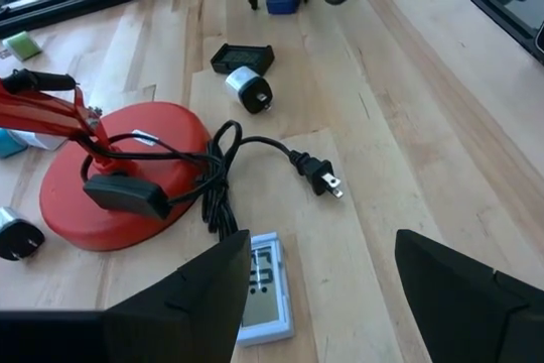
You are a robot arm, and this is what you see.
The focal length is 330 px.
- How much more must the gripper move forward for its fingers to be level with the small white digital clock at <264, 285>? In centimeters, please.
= 6.5
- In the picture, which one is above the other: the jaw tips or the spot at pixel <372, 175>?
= the spot at pixel <372, 175>
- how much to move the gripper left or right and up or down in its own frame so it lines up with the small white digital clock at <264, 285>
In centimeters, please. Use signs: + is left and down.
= (+2.9, +6.7)
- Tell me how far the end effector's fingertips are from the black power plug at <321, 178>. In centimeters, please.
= 12.0
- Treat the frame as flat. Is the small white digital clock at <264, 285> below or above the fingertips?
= below
